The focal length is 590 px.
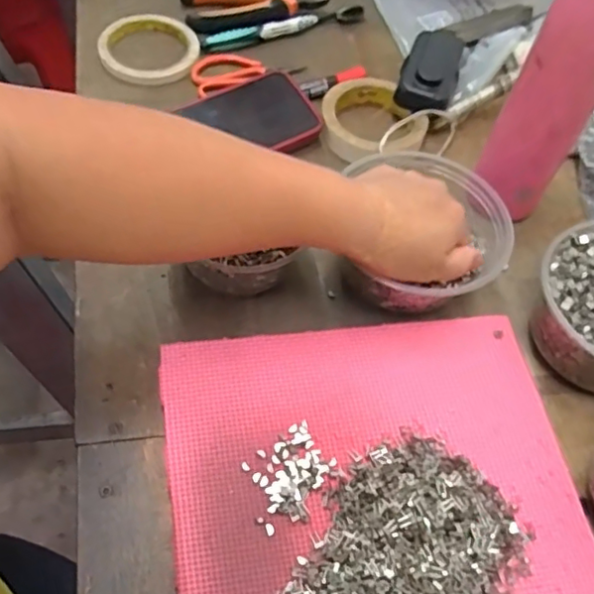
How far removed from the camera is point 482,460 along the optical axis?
39.9cm

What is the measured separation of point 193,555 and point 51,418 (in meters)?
0.691

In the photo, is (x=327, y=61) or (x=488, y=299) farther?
(x=327, y=61)

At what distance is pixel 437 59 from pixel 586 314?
0.983 ft

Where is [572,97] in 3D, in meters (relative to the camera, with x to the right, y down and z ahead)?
(0.195, -0.138, 0.458)

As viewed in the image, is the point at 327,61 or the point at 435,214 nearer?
the point at 435,214

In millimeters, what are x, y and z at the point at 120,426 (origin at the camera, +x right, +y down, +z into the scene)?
(-124, 92, 401)

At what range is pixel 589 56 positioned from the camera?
435mm

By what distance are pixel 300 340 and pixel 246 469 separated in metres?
0.110

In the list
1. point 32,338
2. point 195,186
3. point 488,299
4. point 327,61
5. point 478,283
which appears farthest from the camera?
point 32,338

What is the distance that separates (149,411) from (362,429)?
15.0cm

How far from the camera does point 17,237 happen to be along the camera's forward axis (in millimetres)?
313

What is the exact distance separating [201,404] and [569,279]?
278 millimetres

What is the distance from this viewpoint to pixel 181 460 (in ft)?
1.228

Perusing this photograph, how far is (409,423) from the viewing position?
410mm

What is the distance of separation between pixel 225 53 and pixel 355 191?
12.96 inches

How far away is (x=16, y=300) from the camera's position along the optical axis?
28.29 inches

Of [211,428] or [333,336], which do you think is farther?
[333,336]

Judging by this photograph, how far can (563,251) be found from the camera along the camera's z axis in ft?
1.490

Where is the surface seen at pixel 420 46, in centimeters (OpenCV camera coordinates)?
(11.8, -23.6, 61.9)

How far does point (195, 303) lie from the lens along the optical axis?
1.535ft

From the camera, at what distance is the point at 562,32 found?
1.421 feet

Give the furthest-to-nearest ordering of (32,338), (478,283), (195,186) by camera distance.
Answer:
(32,338) → (478,283) → (195,186)
